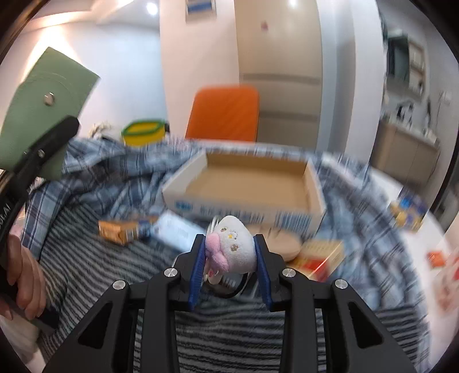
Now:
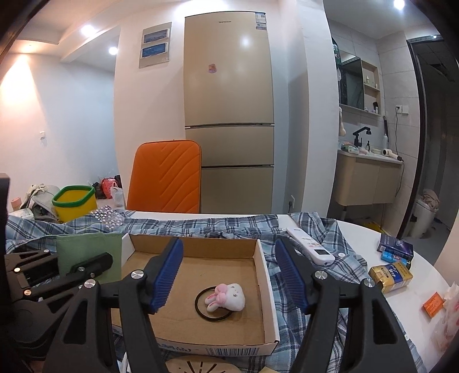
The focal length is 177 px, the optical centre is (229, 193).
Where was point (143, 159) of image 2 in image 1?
[204, 100]
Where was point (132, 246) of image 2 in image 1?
[206, 160]
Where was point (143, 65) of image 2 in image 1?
[190, 20]
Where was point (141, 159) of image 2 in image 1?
[202, 100]
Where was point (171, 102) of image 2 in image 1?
[221, 53]
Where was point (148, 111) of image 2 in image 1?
[199, 61]
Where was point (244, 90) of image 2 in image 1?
[295, 48]
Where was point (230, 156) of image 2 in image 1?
[281, 105]
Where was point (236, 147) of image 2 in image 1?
[287, 97]
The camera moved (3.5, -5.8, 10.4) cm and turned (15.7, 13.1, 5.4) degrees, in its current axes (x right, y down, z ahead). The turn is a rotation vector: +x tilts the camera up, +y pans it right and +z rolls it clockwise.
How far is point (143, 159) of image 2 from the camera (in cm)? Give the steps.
Same point in image 1: (204, 100)
Lens distortion: too large to triangulate
Depth by eye ≈ 65.8 cm
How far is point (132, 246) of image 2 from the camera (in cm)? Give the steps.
Same point in image 1: (206, 160)
Lens distortion: too large to triangulate
Depth by eye ≈ 28.9 cm
